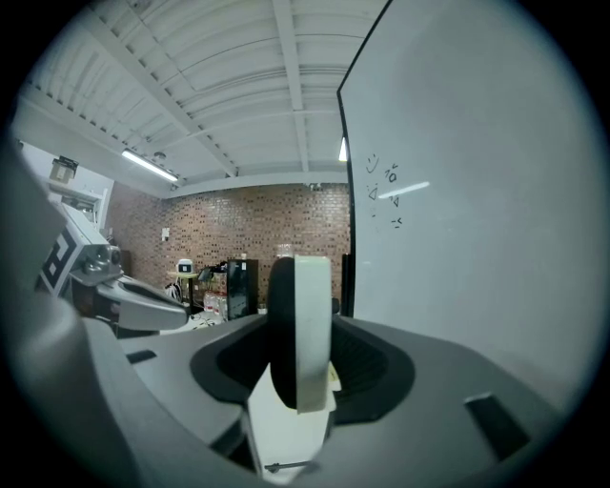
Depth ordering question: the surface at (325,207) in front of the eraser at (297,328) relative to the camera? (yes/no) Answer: no
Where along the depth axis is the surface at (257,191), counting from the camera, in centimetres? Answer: It's 263.6 cm away.
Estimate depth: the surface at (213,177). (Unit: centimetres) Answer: Maybe 278.6 cm.
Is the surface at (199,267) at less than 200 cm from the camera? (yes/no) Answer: no
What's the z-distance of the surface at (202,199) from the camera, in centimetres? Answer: Somewhere near 272.8 cm.
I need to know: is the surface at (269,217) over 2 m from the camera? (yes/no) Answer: yes
